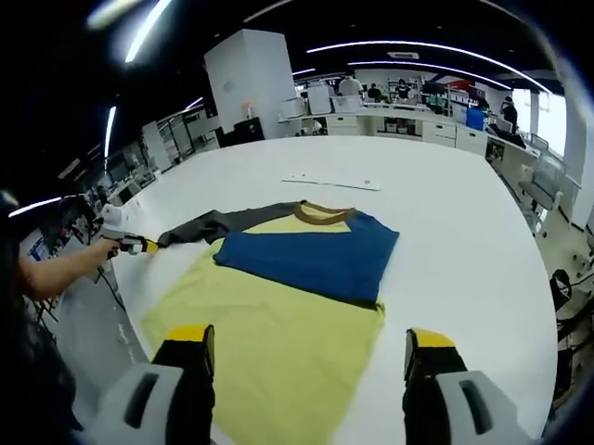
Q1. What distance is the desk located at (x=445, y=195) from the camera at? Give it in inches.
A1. 15.8in.

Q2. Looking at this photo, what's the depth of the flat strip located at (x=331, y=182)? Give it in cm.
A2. 52.9cm.

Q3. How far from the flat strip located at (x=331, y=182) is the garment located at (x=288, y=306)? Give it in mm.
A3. 380mm.

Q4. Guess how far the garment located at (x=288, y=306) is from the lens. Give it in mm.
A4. 260mm.

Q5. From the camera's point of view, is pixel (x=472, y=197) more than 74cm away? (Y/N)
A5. N.

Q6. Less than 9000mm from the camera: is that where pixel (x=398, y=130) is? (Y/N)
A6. Y.

